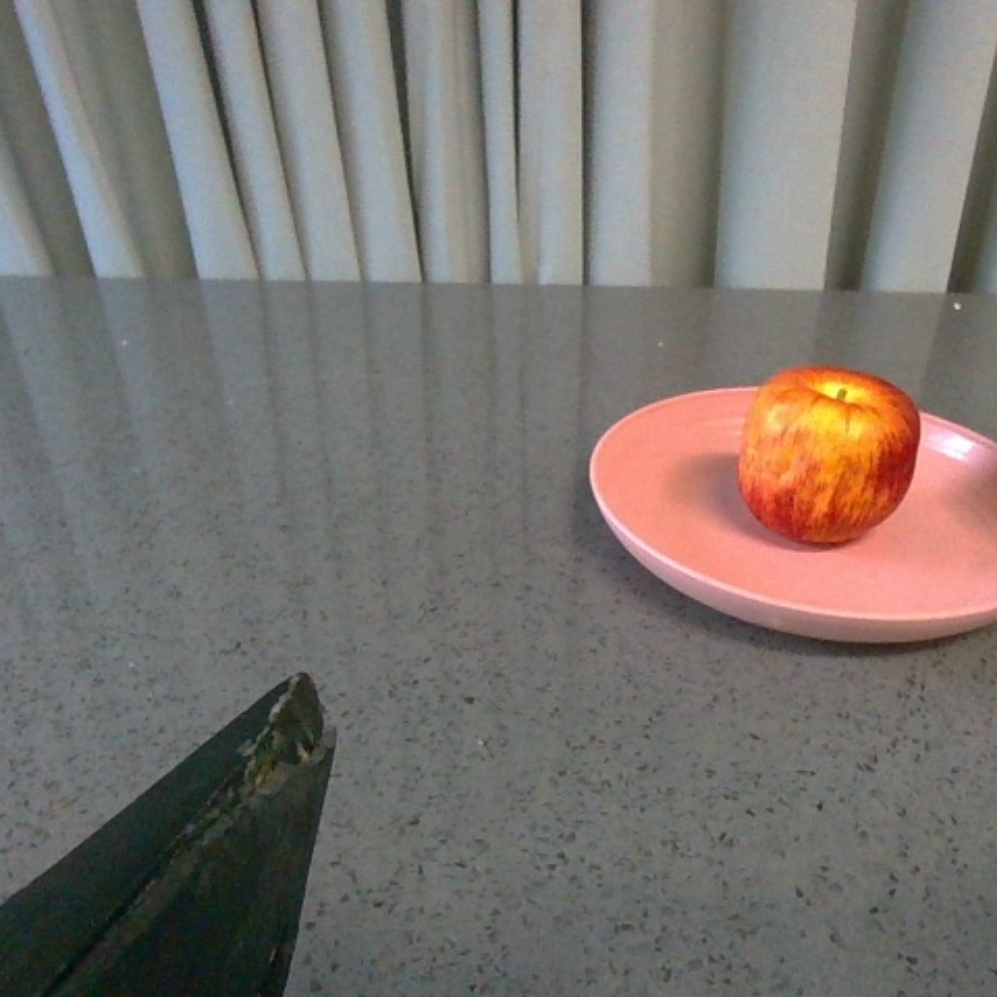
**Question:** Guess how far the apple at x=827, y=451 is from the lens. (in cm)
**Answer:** Approximately 30.6cm

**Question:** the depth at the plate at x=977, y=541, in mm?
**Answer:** Approximately 347mm

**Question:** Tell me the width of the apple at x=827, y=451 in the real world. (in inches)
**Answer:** Approximately 2.6in

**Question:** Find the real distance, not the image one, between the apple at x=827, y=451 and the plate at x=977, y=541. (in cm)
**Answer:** Approximately 9.2cm

